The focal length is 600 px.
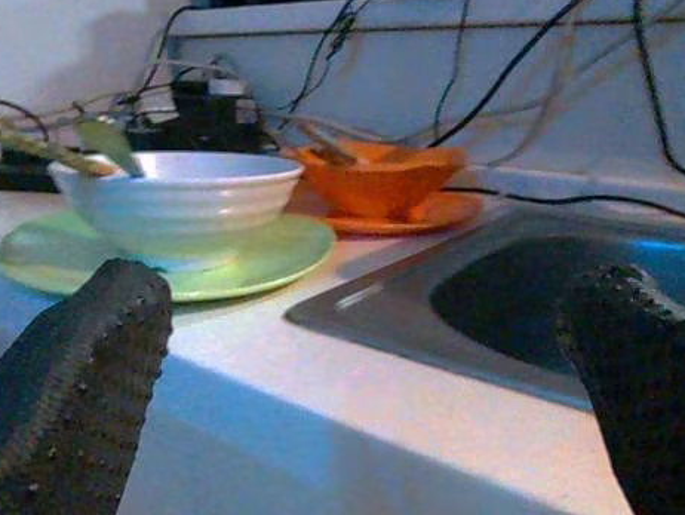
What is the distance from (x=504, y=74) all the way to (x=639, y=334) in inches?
22.66

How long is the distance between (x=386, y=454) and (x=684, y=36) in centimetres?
54.6

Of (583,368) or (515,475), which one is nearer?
(583,368)

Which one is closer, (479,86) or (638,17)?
(638,17)

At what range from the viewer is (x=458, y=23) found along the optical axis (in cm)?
68.0

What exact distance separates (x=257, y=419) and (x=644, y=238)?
448 mm

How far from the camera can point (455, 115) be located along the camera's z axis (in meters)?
0.715

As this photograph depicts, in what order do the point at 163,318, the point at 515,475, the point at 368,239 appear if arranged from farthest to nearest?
1. the point at 368,239
2. the point at 515,475
3. the point at 163,318

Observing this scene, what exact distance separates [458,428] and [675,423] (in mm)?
165

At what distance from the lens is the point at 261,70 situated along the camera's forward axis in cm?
89.8

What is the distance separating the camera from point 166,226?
0.339m

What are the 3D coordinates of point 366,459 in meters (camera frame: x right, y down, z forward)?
(0.009, 0.077, 0.230)

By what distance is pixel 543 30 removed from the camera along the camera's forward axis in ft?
1.929

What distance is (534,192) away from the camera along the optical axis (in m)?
0.687

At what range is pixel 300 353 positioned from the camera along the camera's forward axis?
29.0 centimetres

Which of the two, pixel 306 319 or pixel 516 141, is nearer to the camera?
pixel 306 319

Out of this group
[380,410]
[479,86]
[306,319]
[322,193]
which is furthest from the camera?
[479,86]

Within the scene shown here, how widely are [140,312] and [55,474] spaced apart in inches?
1.01

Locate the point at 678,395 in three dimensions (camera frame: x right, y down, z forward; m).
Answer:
(0.041, 0.017, 0.074)

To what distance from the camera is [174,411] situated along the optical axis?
29.3 cm

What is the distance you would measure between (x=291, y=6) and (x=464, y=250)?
19.87 inches

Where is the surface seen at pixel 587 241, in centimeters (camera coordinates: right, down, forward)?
(23.2, -1.6, 56.7)

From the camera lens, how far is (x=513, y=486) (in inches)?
7.87
